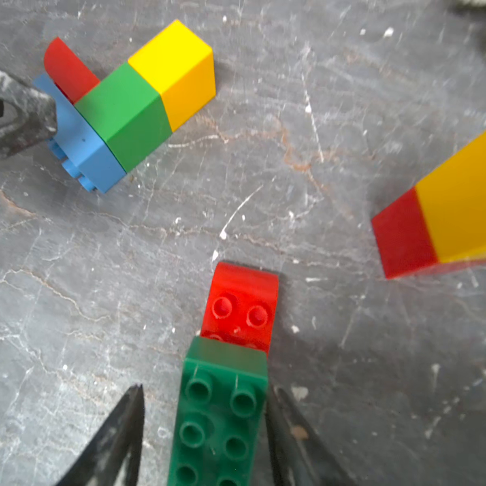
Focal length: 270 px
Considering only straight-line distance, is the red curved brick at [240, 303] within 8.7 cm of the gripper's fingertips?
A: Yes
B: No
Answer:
A
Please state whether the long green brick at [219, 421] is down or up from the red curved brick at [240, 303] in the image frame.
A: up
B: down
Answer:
B
